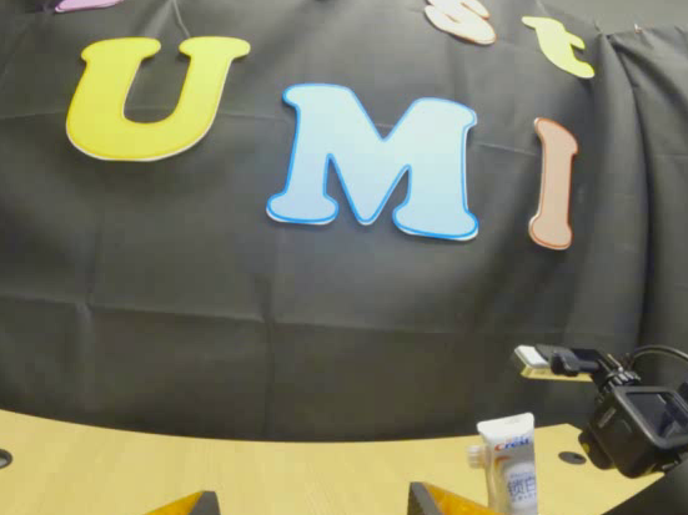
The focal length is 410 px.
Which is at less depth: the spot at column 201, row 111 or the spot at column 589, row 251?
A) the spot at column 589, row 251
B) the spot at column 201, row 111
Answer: B)
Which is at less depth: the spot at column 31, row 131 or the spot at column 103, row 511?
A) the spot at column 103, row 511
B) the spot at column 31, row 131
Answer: A)
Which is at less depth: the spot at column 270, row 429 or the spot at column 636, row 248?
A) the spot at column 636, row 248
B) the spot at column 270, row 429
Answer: B)
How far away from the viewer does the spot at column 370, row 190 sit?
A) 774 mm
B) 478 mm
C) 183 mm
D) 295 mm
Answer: A)
